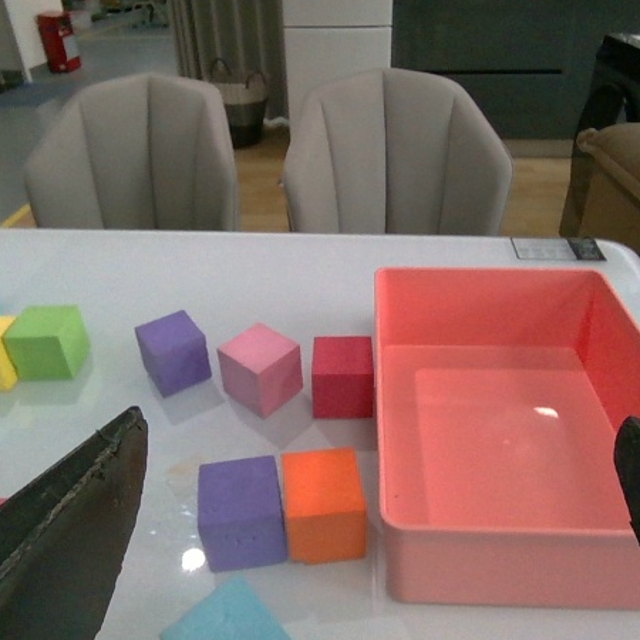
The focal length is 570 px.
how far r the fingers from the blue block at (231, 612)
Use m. My estimate: 0.347 metres.
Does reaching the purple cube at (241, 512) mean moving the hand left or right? Confirmed: left.
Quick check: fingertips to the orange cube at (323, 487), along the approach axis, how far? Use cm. About 23.2 centimetres.
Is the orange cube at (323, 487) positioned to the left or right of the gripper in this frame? left
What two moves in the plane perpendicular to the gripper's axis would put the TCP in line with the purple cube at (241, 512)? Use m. It's 0.078 metres to the left and 0.272 metres down in the gripper's frame.
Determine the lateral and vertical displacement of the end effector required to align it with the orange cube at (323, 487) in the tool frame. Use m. Aligning the claw with the orange cube at (323, 487) in the gripper's frame takes 0.017 metres to the left and 0.271 metres down.
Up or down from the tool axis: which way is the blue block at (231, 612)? To aim directly at the blue block at (231, 612), the end effector must shift, in its own frame, down.
